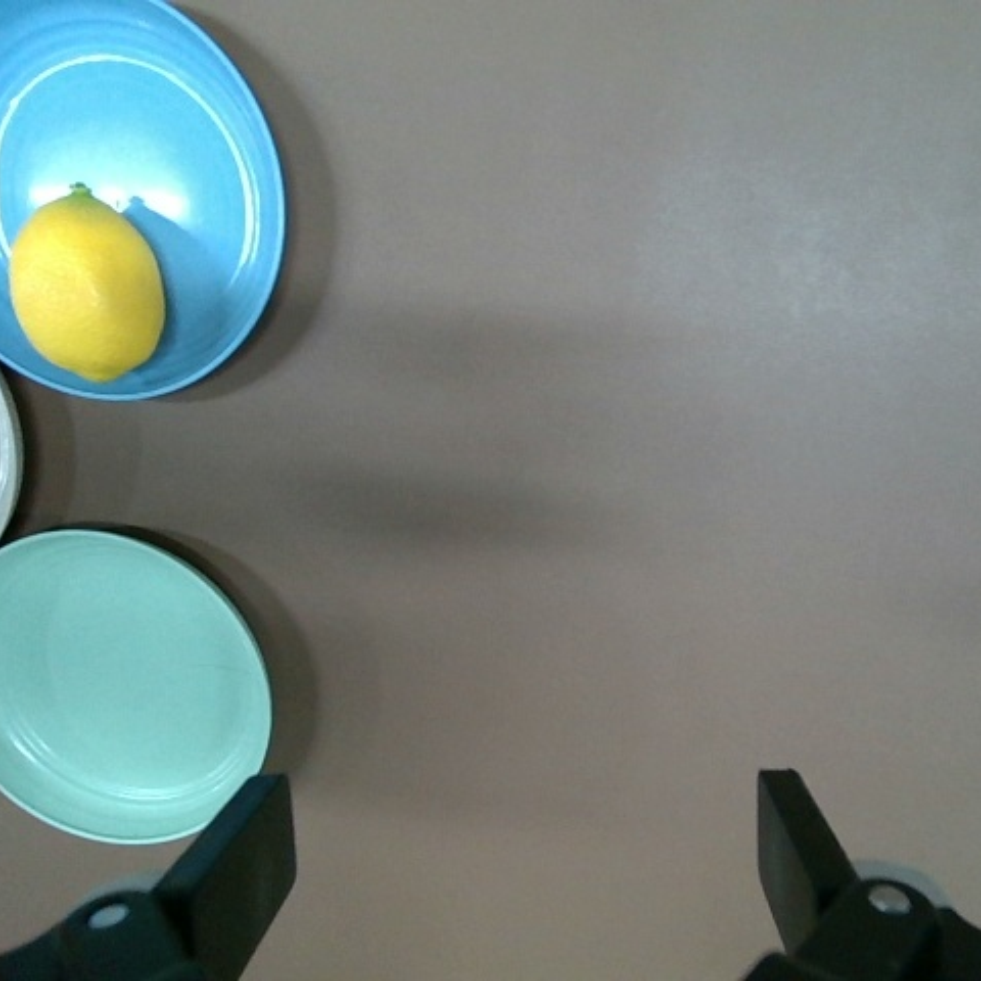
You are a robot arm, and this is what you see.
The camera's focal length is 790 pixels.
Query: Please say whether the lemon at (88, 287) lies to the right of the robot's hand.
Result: no
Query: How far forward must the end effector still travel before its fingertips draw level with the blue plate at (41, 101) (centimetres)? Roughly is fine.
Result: ~26 centimetres
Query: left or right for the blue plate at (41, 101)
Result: left
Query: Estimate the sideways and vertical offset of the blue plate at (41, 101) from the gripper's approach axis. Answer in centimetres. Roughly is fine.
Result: 26 centimetres to the left; 23 centimetres up
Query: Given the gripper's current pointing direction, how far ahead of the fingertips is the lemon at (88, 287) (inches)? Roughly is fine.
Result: ~8 inches
